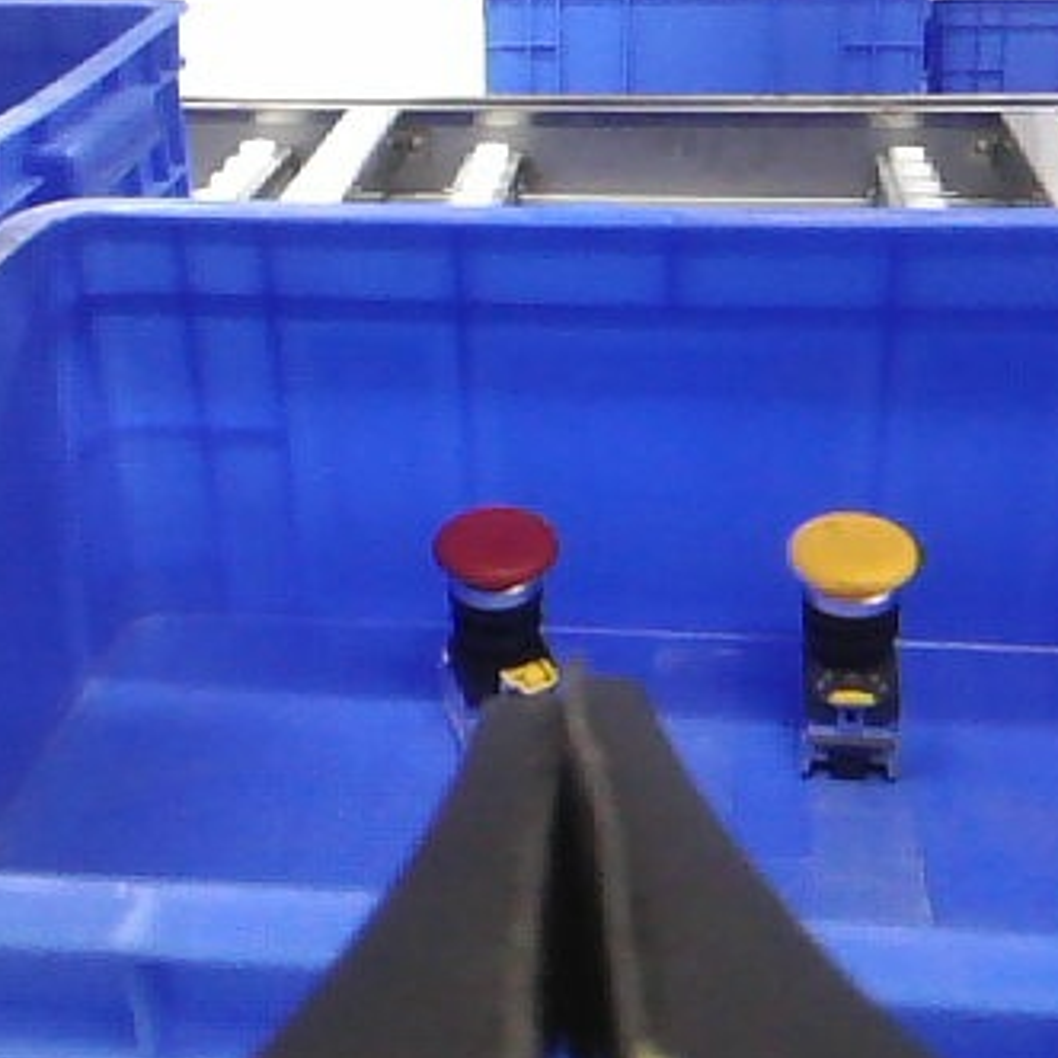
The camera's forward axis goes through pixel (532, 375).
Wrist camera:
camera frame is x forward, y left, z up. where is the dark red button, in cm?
(48.3, 1.3, -5.3)
